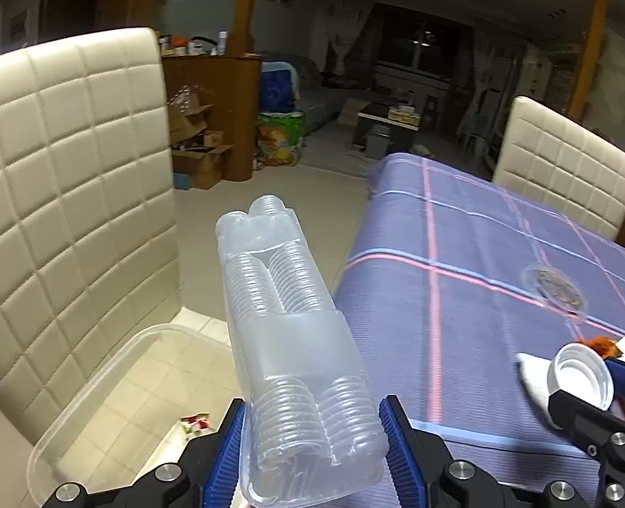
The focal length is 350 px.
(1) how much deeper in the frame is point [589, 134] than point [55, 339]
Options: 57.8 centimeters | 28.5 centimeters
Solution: 28.5 centimeters
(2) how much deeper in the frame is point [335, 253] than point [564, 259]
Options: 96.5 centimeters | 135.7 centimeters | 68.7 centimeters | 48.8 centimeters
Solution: 135.7 centimeters
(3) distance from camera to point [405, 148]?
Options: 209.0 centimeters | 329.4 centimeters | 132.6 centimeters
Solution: 329.4 centimeters
